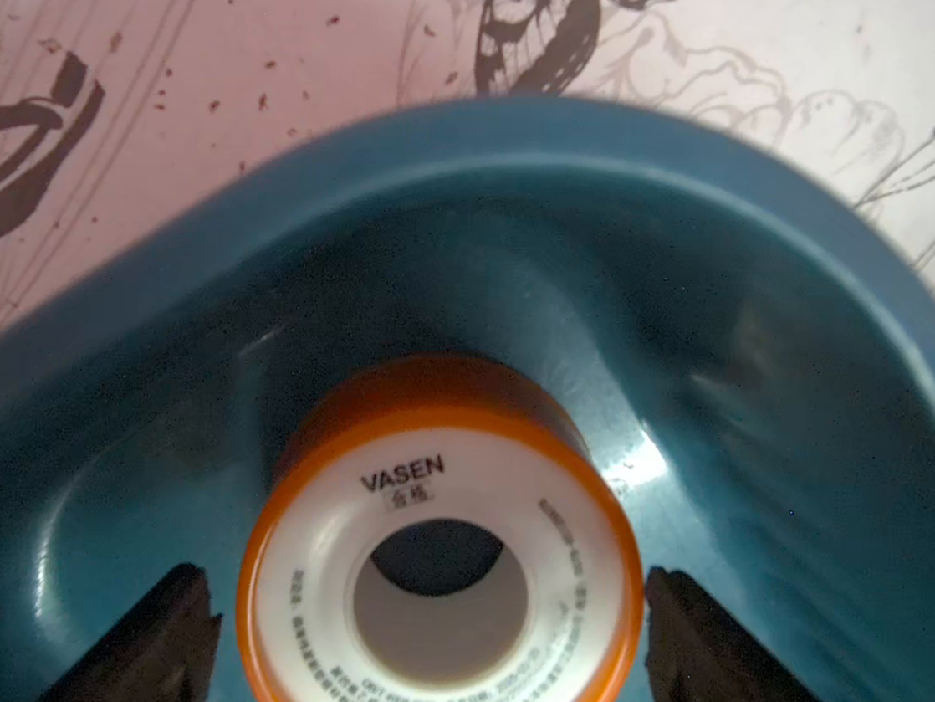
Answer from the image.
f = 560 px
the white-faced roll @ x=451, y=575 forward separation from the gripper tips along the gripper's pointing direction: 1.6 centimeters.
